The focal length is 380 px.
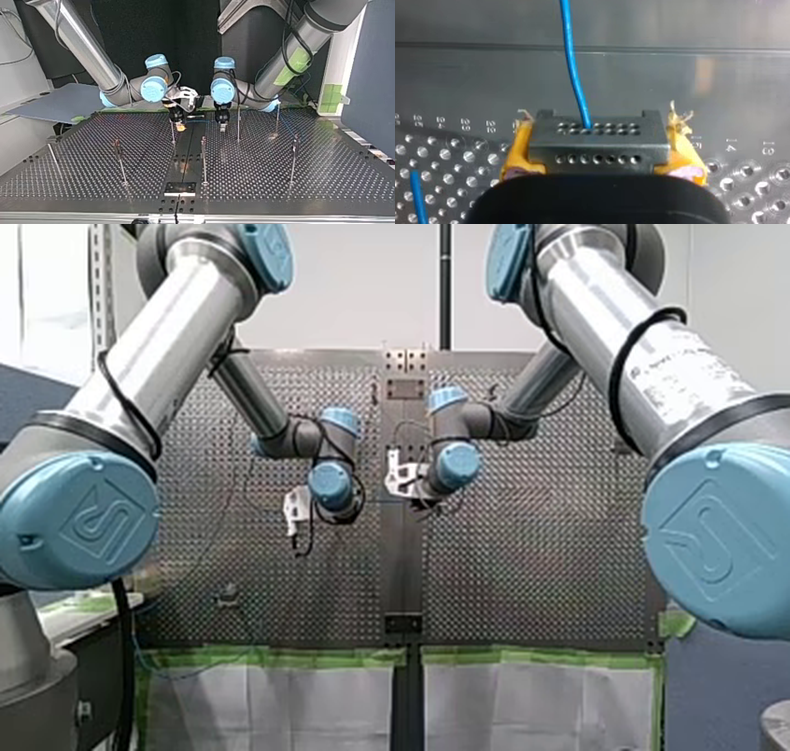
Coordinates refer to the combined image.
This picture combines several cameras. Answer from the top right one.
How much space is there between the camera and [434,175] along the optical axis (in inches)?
11.59

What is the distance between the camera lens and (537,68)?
9.65 inches

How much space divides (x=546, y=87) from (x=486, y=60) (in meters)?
0.045

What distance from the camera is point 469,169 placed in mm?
284

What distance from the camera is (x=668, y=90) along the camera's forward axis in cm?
22.6

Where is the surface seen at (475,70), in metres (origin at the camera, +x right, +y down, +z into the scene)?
(-0.079, -0.028, 0.259)

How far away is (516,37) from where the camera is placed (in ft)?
0.798

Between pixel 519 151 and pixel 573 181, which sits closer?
pixel 573 181

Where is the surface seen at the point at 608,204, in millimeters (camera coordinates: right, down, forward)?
(3, 19, 80)

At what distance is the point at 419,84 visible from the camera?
0.900ft

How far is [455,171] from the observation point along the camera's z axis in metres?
0.288

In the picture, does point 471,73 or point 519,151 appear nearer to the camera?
point 519,151

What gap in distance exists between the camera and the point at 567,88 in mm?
244

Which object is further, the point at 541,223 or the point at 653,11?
the point at 653,11

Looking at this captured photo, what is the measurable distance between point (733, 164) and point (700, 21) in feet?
0.287

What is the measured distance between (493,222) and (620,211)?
2.6cm

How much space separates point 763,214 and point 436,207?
240mm

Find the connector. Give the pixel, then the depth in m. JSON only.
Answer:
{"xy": [596, 140], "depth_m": 0.119}

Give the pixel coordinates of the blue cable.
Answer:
(571,44)
